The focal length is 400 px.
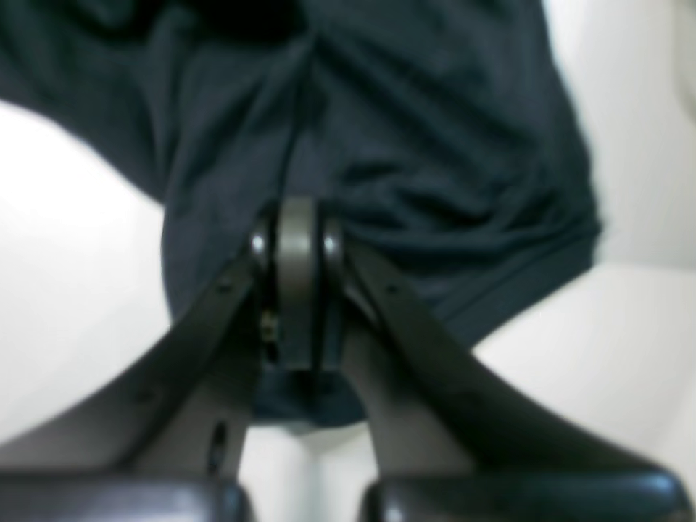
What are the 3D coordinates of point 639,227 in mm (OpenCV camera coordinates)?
(172, -20, 252)

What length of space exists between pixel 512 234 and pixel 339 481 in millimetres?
140

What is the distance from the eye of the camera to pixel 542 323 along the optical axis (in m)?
0.206

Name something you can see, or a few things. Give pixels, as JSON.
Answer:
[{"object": "T-shirt", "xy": [409, 130]}]

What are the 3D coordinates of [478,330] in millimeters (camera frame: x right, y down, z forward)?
(59, 32, 189)

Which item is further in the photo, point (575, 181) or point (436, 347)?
point (575, 181)

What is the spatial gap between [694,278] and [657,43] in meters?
0.179

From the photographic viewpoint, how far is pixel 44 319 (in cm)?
12.0

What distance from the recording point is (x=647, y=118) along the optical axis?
0.283 metres

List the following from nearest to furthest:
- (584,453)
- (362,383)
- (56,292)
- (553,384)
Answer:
(584,453), (362,383), (56,292), (553,384)

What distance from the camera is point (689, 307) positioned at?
0.825ft

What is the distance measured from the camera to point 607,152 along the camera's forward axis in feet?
0.834

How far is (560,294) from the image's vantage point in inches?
8.44

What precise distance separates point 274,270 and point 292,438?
84 mm

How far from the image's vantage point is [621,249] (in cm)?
24.0

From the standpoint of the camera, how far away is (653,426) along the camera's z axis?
0.219 meters

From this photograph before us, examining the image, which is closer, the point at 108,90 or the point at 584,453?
the point at 584,453

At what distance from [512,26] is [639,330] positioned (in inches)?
7.29
